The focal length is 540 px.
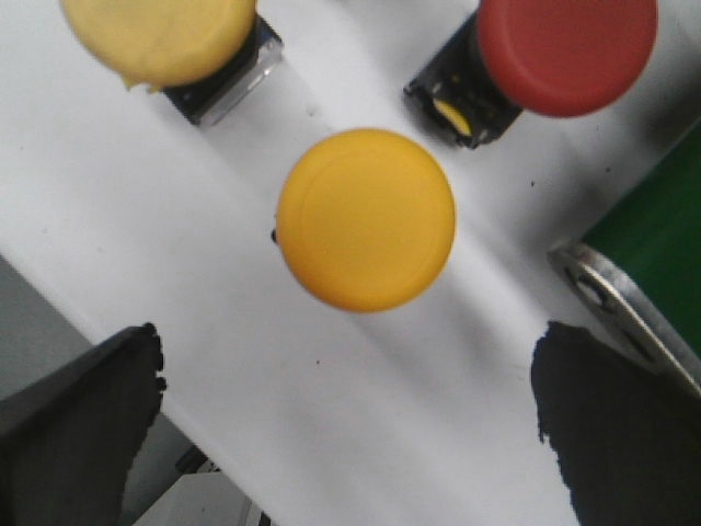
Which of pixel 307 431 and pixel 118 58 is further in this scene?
pixel 307 431

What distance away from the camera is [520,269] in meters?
0.194

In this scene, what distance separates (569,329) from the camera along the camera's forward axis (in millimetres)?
100

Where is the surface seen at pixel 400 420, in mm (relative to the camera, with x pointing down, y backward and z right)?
(66, -195, 18)

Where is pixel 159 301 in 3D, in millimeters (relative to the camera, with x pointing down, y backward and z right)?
(21, -183, -65)

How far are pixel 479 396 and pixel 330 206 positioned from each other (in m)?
0.118

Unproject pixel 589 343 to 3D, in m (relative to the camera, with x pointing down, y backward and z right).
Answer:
(0.018, -0.093, 0.041)

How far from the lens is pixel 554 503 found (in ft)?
0.668

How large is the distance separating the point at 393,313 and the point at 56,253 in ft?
0.377

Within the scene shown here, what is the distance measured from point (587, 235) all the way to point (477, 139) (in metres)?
0.040

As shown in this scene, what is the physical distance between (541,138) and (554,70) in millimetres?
82

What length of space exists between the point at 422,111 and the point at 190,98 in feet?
0.258

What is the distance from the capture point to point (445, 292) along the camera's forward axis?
192mm

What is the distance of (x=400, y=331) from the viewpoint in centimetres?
19.2

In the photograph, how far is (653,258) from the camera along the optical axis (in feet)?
0.404

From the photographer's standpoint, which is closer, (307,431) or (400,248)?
(400,248)

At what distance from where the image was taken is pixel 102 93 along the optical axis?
0.574 ft

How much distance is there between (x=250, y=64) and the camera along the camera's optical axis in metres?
0.151

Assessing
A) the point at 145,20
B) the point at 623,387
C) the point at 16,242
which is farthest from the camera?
the point at 16,242

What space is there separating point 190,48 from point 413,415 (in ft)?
0.478

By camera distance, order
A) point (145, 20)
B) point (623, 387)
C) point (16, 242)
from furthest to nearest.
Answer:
point (16, 242), point (145, 20), point (623, 387)

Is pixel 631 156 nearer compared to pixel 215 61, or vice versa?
pixel 215 61

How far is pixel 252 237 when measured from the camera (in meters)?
0.184
